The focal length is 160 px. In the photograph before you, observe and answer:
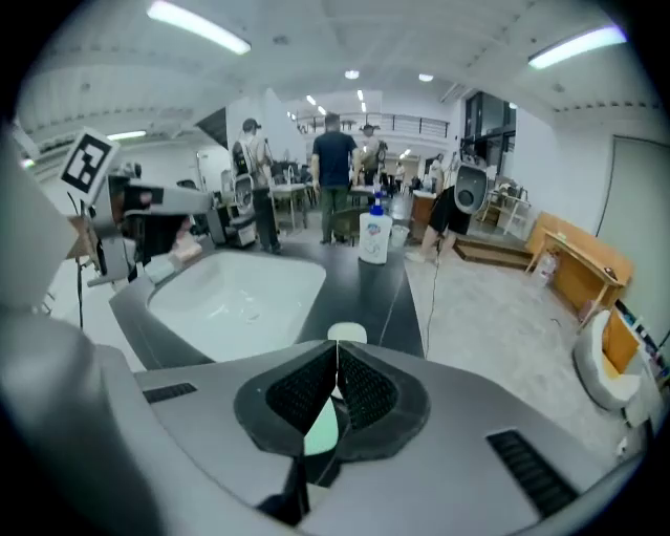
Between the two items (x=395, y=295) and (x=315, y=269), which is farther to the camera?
(x=315, y=269)

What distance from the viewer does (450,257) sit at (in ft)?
6.49

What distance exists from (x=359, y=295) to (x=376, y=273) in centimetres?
8.8

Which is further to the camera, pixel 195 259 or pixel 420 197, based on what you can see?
pixel 420 197

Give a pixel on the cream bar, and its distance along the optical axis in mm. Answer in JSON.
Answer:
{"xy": [347, 334], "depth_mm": 203}

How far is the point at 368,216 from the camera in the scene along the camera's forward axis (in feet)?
1.15

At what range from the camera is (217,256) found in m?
0.47

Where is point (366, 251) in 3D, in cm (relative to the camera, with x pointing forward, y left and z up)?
(38.6, -7.8, 4.1)

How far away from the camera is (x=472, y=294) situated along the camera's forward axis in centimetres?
135.6

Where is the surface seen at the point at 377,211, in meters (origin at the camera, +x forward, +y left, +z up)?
(0.339, -0.097, 0.128)

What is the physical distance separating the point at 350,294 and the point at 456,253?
2.56 meters

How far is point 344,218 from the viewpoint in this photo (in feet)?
5.00

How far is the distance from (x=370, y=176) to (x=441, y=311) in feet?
7.02

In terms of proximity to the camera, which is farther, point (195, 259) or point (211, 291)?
point (195, 259)

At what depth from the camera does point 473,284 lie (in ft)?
4.83

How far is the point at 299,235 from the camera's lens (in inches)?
103.03

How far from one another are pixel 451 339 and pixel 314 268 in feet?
4.13

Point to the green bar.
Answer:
(318, 428)

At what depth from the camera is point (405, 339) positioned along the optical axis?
8.43 inches
